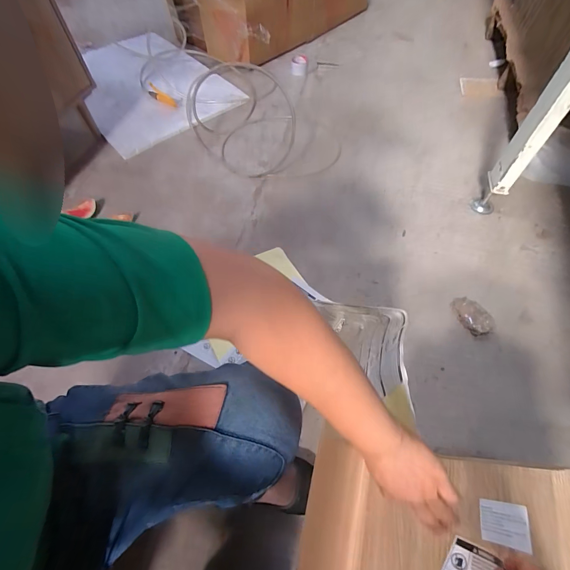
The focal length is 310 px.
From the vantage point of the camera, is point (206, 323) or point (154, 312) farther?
point (206, 323)

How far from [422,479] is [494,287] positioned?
2.412 ft

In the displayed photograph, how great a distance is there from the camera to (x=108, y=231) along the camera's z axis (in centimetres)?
18.0

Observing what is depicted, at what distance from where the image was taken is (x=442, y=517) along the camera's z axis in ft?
1.084

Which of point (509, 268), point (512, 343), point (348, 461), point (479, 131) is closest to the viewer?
point (348, 461)

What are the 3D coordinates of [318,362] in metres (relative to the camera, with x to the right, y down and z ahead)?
(0.027, 0.061, 0.244)

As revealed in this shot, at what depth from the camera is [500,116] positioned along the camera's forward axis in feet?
4.407

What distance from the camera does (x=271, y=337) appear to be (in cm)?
22.6

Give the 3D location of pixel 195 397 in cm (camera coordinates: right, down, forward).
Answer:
(-8.8, 11.1, 30.3)

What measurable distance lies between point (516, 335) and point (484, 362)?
0.123 m

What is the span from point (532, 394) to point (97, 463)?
855 mm

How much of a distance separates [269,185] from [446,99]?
0.952 m

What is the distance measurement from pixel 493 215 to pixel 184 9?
1.748m

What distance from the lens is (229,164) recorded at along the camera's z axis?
123.1cm

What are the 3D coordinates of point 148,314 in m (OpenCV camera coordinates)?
(-0.081, 0.017, 0.182)

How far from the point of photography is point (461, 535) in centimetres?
36.8

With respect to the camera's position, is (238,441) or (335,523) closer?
(238,441)

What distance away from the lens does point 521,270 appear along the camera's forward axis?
2.900 feet

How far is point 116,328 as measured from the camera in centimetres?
17.6

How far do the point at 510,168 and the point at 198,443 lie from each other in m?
1.020

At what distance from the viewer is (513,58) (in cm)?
132.0

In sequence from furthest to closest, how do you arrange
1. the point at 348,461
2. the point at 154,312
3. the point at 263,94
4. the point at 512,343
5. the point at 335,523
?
the point at 263,94
the point at 512,343
the point at 348,461
the point at 335,523
the point at 154,312

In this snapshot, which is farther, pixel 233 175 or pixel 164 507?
pixel 233 175
